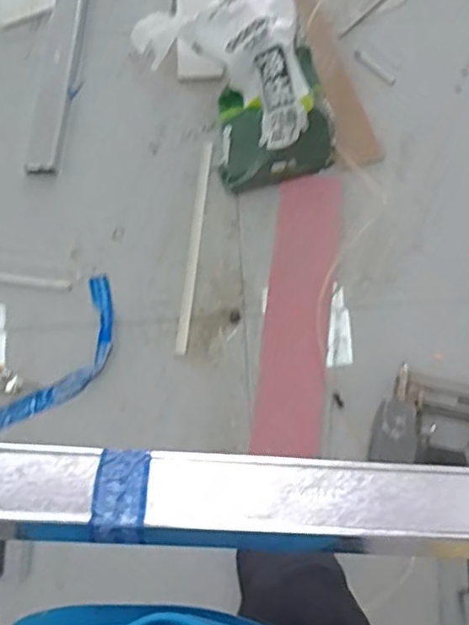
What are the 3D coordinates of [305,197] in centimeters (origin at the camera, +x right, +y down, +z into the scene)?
(16.1, -25.7, 138.8)

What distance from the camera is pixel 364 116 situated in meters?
1.42

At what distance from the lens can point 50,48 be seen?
1.50m

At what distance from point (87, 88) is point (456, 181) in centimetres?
87.9

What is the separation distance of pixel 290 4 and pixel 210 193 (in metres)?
0.43

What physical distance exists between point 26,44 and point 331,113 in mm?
734

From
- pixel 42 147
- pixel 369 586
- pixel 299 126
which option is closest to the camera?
pixel 369 586

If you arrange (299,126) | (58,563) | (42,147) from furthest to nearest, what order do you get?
1. (42,147)
2. (299,126)
3. (58,563)

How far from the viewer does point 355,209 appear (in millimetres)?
1335

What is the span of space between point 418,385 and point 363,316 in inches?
7.48

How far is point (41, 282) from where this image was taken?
4.622 ft

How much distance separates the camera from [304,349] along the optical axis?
133.6 cm

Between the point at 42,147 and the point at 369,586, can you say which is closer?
the point at 369,586

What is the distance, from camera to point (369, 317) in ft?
4.44

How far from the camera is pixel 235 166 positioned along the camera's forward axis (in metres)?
1.41

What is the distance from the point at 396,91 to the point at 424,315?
52.4 centimetres

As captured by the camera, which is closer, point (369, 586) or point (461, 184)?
point (369, 586)

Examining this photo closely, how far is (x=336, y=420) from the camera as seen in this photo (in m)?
1.30

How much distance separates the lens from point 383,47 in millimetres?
1445

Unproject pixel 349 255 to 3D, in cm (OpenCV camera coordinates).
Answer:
(26.0, -12.9, 138.7)

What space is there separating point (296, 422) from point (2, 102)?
992 millimetres

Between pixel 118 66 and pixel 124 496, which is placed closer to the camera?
pixel 124 496

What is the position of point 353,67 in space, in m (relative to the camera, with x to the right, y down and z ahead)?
(0.279, -0.570, 1.434)
